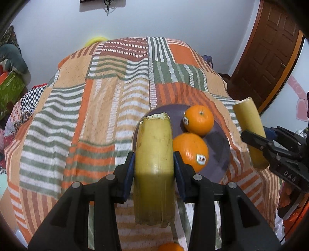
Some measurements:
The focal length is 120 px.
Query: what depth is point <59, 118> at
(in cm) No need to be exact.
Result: approx. 22 cm
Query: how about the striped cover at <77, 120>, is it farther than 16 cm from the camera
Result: yes
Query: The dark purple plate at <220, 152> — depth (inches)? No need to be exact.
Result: approx. 8 in
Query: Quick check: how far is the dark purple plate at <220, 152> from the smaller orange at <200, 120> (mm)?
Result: approx. 82 mm
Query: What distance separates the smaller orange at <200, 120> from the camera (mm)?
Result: approx. 208 mm
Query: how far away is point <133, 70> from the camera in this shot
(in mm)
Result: approx. 338 mm
